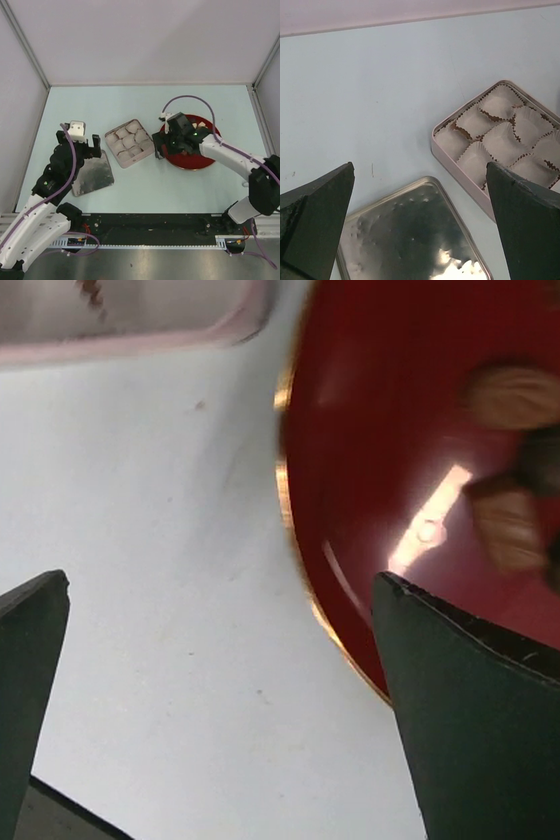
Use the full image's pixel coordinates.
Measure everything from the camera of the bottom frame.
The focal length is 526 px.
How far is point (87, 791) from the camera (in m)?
0.308
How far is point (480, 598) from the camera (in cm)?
22.5
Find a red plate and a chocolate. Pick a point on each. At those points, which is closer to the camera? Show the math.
Red plate: pixel (390, 398), depth: about 21.1 cm
Chocolate: pixel (517, 397), depth: about 18.8 cm
Compare the depths: 18.8 < 21.1
Answer: chocolate
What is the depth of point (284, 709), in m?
0.264
